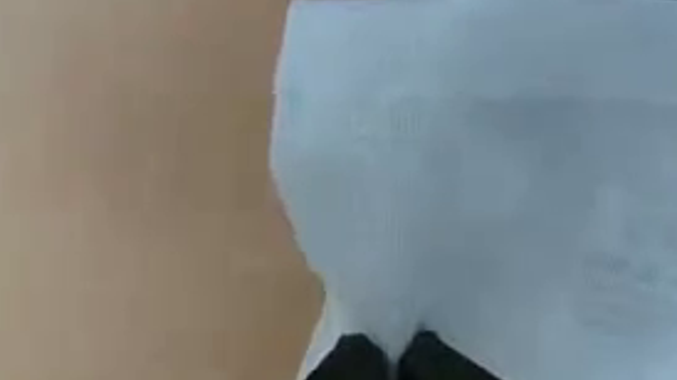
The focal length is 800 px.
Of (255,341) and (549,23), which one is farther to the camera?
(255,341)

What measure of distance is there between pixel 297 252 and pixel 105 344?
0.039m

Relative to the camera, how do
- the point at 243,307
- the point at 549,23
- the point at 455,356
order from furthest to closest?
the point at 243,307 → the point at 549,23 → the point at 455,356

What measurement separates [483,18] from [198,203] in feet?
0.171

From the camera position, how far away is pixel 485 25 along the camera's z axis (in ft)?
0.376

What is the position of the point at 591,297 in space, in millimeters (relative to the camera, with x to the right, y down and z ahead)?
(39, 17, 123)

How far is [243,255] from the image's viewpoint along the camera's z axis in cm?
13.1

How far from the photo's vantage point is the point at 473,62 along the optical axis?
0.116 m

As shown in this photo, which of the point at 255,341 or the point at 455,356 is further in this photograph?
the point at 255,341

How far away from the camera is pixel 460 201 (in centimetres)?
12.1

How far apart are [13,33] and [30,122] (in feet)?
0.045

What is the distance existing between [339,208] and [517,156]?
0.028m

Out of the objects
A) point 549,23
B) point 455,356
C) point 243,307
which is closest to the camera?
point 455,356

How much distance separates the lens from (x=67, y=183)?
129mm

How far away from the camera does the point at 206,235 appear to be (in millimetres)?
131

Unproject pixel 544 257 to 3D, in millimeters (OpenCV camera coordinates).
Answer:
(31, 10, 122)

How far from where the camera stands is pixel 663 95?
116 millimetres

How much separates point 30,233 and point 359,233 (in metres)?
0.055

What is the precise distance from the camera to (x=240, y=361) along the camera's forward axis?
137mm

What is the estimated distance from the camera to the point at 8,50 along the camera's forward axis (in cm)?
12.2

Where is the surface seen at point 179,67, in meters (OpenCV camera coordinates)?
(-0.024, -0.018, 0.122)
